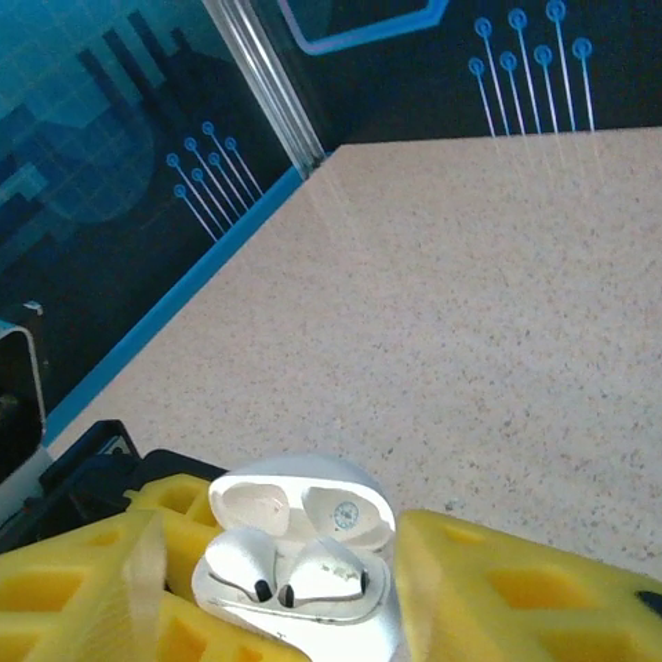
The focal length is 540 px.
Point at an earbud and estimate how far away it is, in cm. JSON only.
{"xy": [239, 557], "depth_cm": 12.2}
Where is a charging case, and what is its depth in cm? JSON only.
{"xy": [298, 497], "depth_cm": 12.9}
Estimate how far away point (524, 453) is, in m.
0.355
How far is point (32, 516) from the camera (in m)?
0.153
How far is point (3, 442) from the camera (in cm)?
13.6
